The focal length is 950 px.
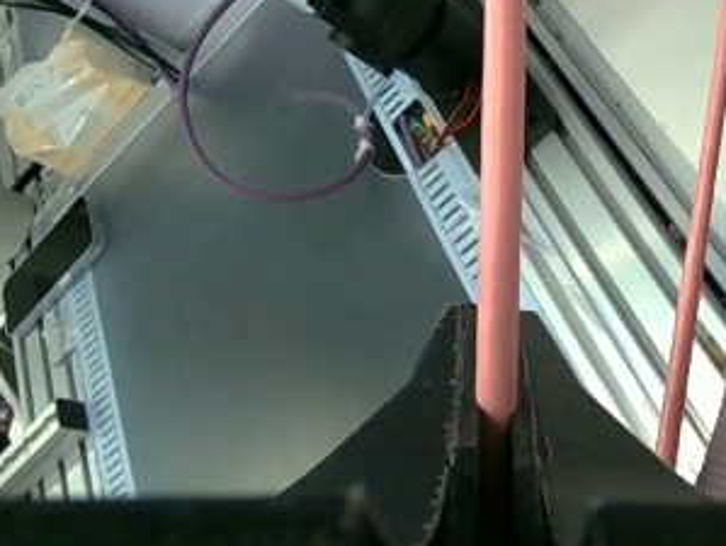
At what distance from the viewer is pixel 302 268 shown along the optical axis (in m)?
0.756

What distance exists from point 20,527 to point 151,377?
82.4cm

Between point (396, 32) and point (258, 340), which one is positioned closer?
point (396, 32)

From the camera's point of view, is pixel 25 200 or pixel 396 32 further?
pixel 25 200

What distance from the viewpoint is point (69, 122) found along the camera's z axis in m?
0.983

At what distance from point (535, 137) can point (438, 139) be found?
0.089m

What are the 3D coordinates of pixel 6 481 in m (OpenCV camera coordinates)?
(-0.306, 0.180, 0.899)

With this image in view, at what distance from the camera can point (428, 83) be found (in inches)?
26.41

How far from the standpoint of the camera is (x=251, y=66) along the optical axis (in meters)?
0.884

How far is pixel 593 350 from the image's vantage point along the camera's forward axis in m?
0.558

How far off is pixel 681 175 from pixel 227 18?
20.99 inches

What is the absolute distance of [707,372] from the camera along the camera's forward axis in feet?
1.662

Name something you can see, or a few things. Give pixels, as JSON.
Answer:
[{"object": "pink hanger", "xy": [496, 86]}]

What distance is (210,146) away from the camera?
0.886 metres

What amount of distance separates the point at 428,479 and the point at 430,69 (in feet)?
1.955

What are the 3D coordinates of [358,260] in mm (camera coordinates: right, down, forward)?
(-2, -10, 715)

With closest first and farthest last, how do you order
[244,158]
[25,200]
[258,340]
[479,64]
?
[479,64] → [258,340] → [244,158] → [25,200]

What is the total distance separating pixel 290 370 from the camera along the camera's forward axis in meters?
0.731
